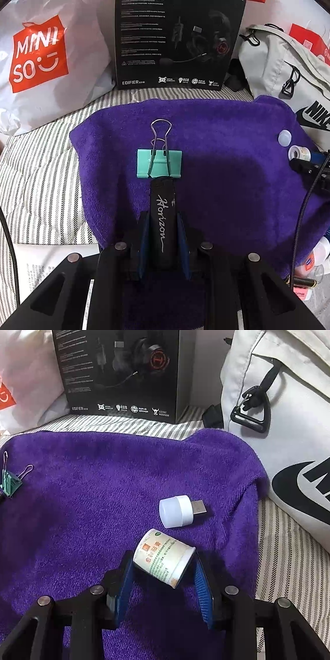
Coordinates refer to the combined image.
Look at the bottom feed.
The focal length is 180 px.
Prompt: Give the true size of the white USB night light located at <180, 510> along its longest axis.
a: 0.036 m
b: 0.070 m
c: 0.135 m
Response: a

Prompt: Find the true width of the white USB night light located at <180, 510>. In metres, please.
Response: 0.023 m.

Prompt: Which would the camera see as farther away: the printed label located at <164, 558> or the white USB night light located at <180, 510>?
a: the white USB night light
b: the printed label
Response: a

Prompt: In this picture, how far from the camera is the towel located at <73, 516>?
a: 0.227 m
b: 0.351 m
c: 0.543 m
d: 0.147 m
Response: d

